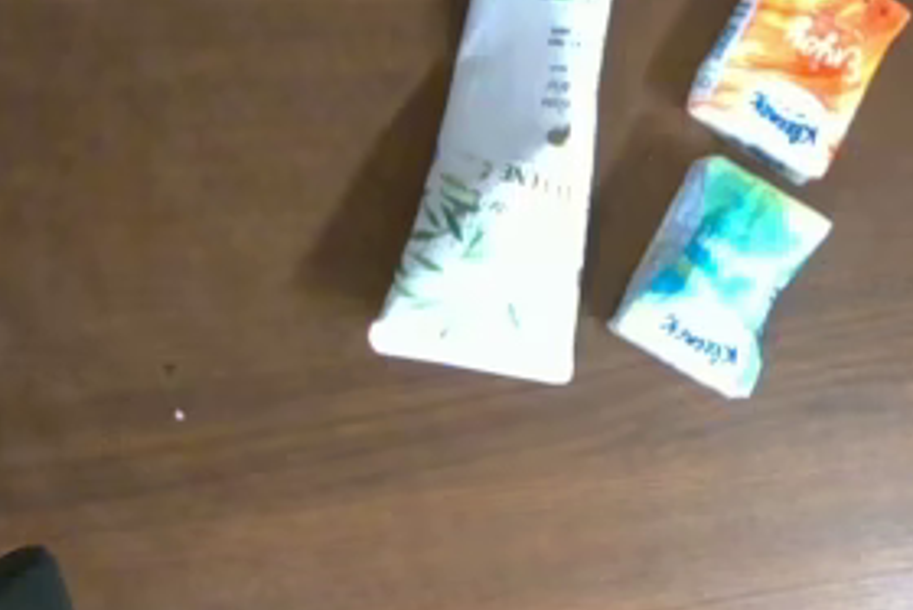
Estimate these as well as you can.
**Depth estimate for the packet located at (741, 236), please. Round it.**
Roughly 37 cm.

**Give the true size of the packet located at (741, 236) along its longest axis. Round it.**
Roughly 7 cm.

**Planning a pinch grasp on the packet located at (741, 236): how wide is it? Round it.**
Roughly 5 cm.

